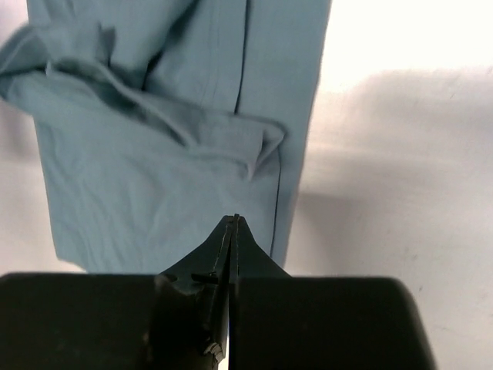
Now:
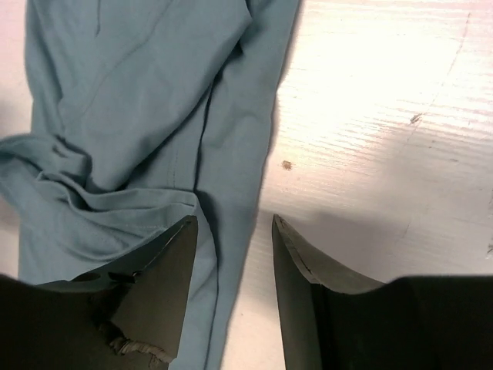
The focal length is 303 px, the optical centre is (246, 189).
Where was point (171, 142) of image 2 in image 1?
out of view
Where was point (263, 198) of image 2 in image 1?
[330, 39]
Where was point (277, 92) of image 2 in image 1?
out of view
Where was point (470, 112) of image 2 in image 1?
out of view
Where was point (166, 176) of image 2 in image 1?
[205, 39]
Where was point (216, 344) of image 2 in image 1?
[279, 224]
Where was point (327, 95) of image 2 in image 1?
out of view
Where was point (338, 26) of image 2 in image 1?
out of view
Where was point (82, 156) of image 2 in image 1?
[104, 26]
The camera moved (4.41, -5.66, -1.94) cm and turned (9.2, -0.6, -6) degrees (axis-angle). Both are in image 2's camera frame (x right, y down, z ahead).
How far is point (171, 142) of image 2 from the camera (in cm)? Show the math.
Match in image 1: out of view, so can't triangulate
Depth by eye ≈ 21.5 cm
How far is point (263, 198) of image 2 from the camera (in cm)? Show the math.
Match in image 1: (330, 39)
Lens distortion: small
Without the rotation = (330, 39) rotated by (-9.2, 0.6, 6) degrees = (340, 104)
Disparity in y = 104 − 198 = -94 px
Pixels from centre = 104 − 189 = -85 px
Depth = (focal length × move down − pixels from centre × move ahead) / disparity = (303 × (-5.66) − (-85) × (-1.94)) / (-94) = (-1714.98 − 164.9) / (-94) = -1879.88 / (-94) = 20.0 cm
